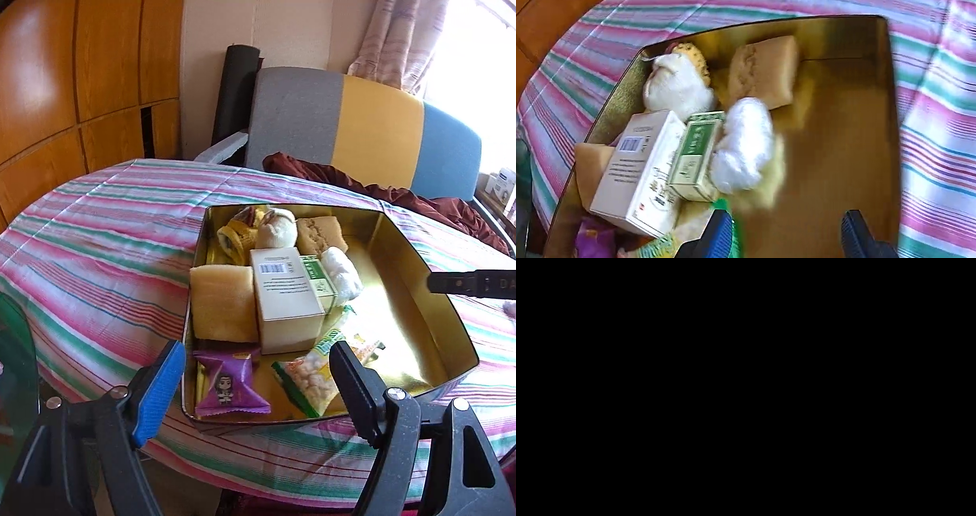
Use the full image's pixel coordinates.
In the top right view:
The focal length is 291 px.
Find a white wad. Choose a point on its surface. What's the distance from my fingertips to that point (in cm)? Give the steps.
Where the fingertips would meet: pixel (788, 219), depth ≈ 12.9 cm
White wad: pixel (746, 150), depth ≈ 20.1 cm
Ahead = object depth - fingertip depth = 20.1 - 12.9 = 7.2 cm
Right of the fingertips ≈ -2.9 cm
Down from the fingertips ≈ -2.9 cm
Distance = sqrt(ahead^2 + right^2 + down^2) = sqrt(7.2^2 + (-2.9)^2 + (-2.9)^2) = 8.3 cm
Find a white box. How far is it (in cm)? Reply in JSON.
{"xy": [637, 169], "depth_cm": 19.3}
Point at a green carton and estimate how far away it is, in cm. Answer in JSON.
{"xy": [693, 159], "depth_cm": 21.1}
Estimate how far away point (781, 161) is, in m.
0.23
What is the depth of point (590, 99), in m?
0.38
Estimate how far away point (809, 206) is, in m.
0.21
